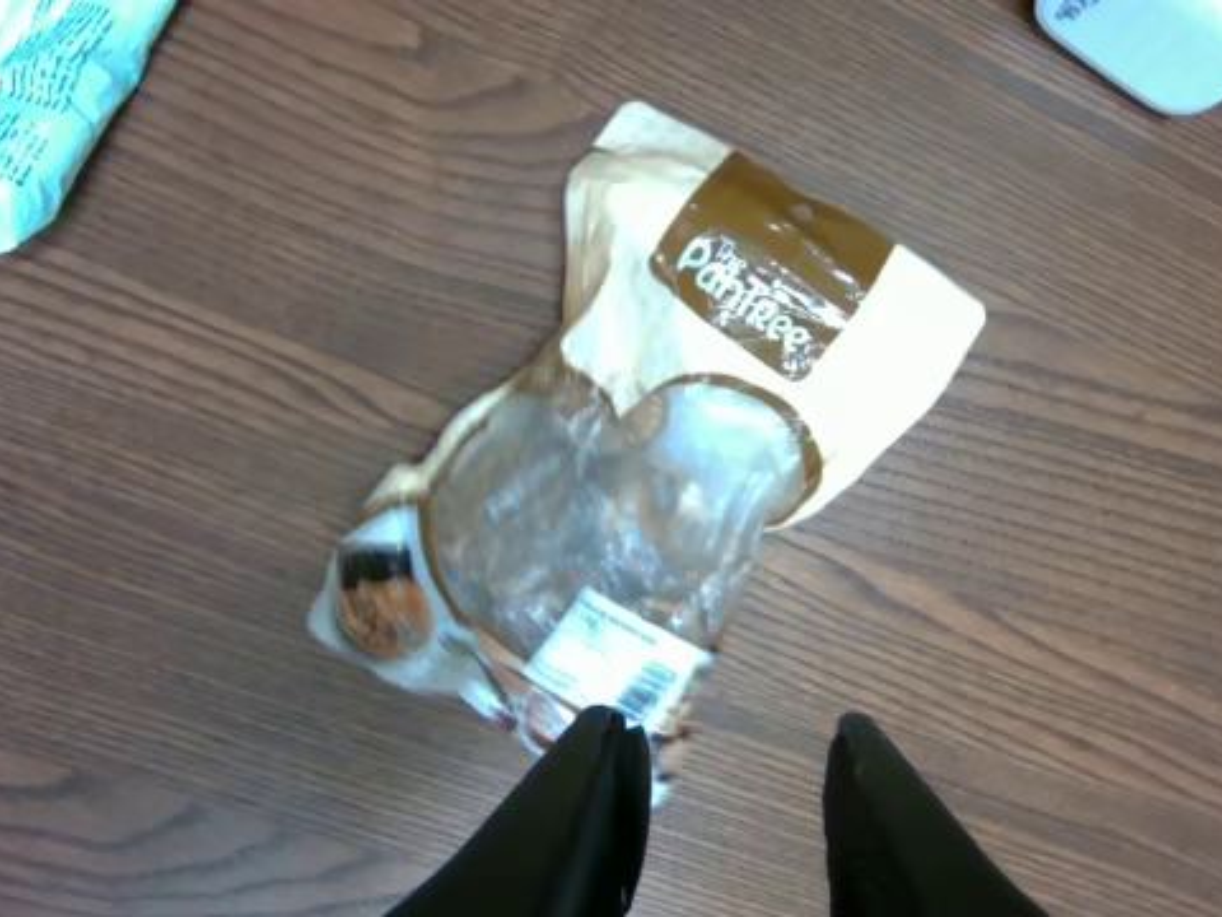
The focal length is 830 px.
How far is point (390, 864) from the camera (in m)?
0.30
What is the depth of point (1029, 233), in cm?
34.5
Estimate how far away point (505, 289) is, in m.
0.30
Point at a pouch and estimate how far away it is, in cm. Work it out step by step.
Pixel: (670, 436)
Edges: (484, 715), (808, 200)
Size in pixels = √((808 - 484)² + (715 - 200)²) = 608 px
True size ≈ 21.7 cm
Depth = focal length × true size / size in pixels = 830 × 21.7 / 608 = 29.6 cm
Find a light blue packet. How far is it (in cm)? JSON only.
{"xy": [24, 103], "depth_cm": 24.8}
